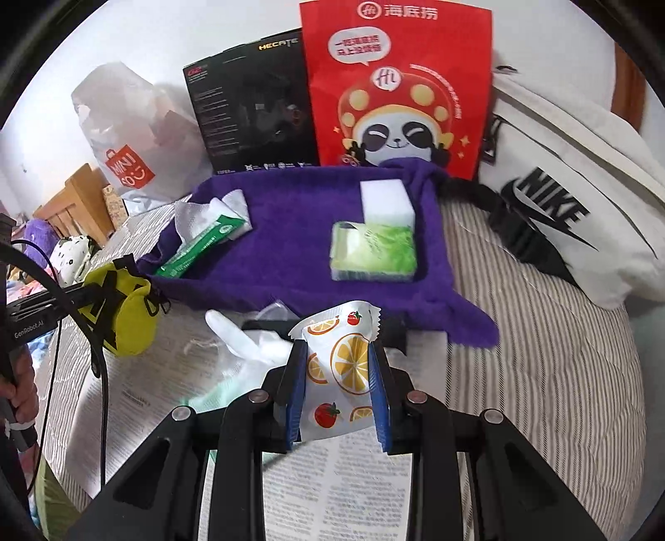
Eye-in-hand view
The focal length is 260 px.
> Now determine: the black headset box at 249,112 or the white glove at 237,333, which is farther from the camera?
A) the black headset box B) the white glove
A)
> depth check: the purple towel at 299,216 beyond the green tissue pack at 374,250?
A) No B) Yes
B)
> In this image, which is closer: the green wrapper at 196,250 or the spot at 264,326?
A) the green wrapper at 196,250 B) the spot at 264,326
B)
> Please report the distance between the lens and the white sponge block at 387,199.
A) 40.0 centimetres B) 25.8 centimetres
B)
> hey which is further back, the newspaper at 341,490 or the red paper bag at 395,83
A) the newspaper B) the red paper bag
B)
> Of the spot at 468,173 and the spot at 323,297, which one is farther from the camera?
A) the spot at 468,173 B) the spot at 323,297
A)
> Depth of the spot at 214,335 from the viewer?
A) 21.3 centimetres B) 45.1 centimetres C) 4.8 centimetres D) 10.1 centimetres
A)
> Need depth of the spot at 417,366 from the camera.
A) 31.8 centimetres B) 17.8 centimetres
B)
